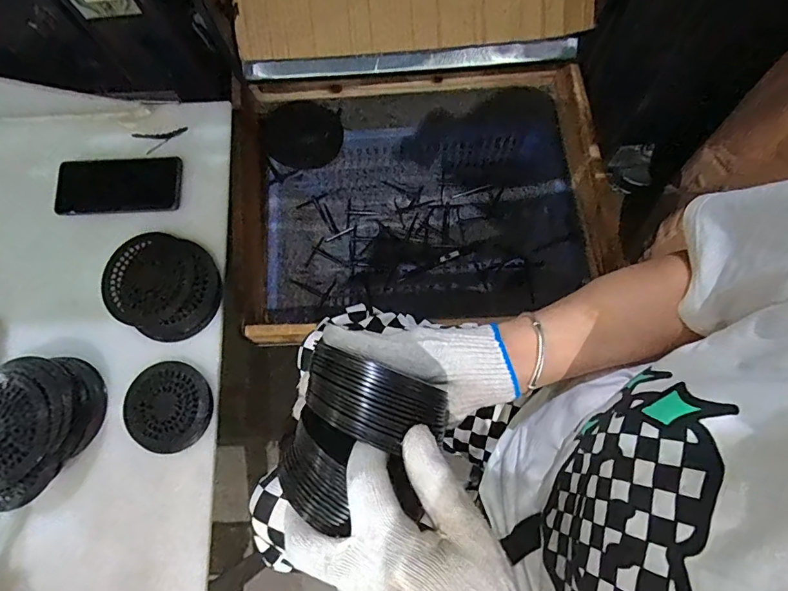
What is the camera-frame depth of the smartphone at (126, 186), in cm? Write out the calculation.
Edge pixels: (56, 188), (181, 183)
Actual size across the view: about 16.3 cm
Apparent size = sqrt((181 - 56)^2 + (188 - 183)^2) = 125 px
Focal length: about 460 px
Distance = focal length * actual size / apparent size = 460 * 16.3 / 125 = 60.0 cm
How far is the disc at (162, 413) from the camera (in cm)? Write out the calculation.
Edge pixels: (168, 361), (168, 454)
Actual size across the view: about 10.9 cm
Apparent size = 454 - 361 = 93 px
Distance = focal length * actual size / apparent size = 460 * 10.9 / 93 = 53.9 cm
